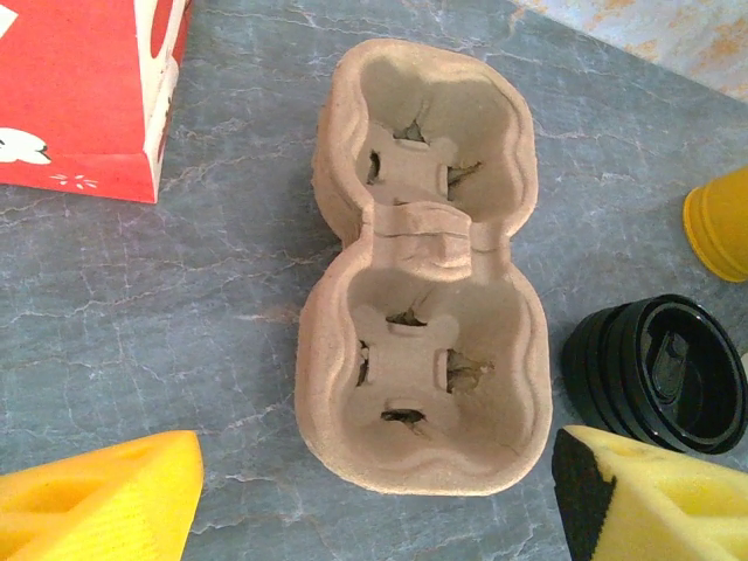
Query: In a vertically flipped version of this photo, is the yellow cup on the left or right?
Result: Right
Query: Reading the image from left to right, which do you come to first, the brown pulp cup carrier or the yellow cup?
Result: The brown pulp cup carrier
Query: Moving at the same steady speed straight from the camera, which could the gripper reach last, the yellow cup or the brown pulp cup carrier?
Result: The yellow cup
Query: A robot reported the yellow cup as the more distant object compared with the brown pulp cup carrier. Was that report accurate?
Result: Yes
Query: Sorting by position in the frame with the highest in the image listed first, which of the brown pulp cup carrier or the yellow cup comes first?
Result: The yellow cup
